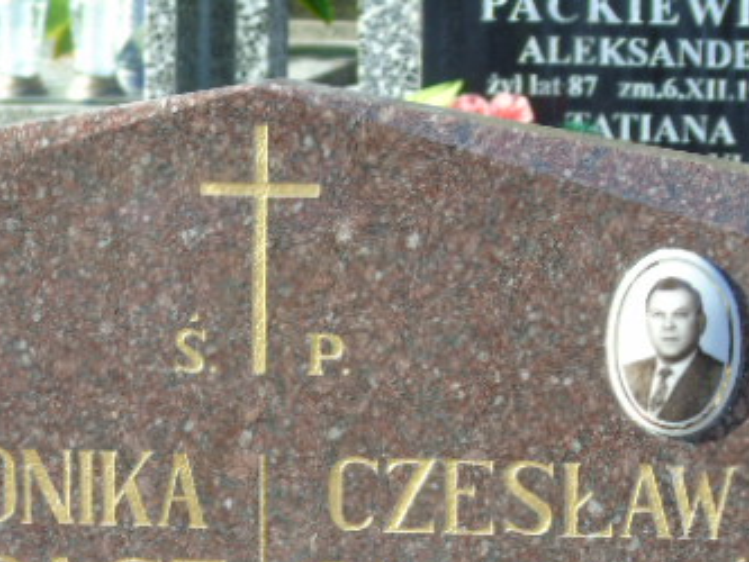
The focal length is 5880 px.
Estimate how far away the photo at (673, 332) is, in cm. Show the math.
Opposite edges: (676, 249), (676, 438)
Actual span ≈ 12.4 cm
Span in the image = 438 - 249 = 189 px
Depth = focal length × actual span / span in the image = 5880 × 12.4 / 189 = 385.8 cm
